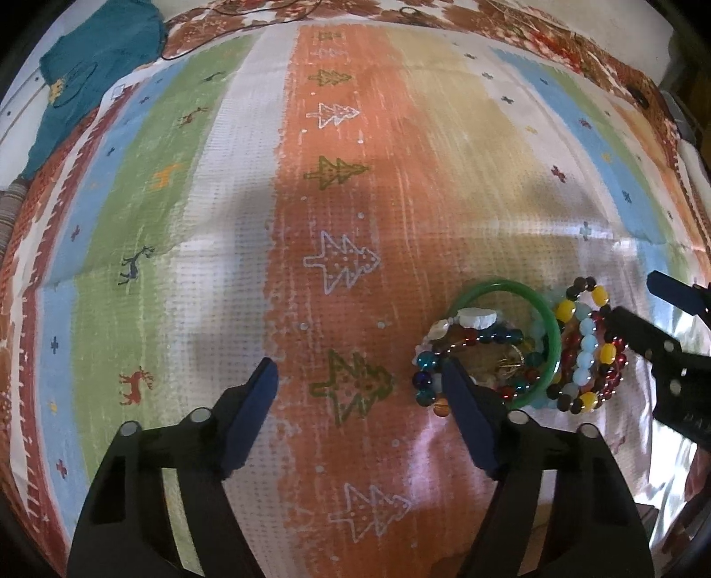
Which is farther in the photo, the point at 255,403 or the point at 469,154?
the point at 469,154

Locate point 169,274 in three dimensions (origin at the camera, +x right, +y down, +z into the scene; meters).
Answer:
(-0.118, -0.012, 0.139)

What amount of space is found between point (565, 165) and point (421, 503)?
0.295 metres

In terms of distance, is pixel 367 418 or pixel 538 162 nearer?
pixel 367 418

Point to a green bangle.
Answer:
(551, 329)

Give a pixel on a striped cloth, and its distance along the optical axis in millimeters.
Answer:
(337, 133), 180 millimeters

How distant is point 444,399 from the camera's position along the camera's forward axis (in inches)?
4.99

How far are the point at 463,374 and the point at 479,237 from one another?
0.322 ft

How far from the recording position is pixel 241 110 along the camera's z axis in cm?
18.8

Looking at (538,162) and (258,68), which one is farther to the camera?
(258,68)

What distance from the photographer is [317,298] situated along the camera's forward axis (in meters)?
0.143

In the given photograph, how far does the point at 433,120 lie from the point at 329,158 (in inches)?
3.88

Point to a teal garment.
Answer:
(93, 80)

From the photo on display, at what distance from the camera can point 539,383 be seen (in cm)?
11.9

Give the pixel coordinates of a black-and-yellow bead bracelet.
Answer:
[577, 351]

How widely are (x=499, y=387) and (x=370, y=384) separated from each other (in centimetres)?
6.8

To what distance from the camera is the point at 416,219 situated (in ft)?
0.522

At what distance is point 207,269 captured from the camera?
14.2 cm

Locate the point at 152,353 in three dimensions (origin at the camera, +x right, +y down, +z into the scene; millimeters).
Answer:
(-124, 36, 126)

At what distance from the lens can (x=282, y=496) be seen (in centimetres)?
10.6

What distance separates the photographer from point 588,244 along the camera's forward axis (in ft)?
0.519
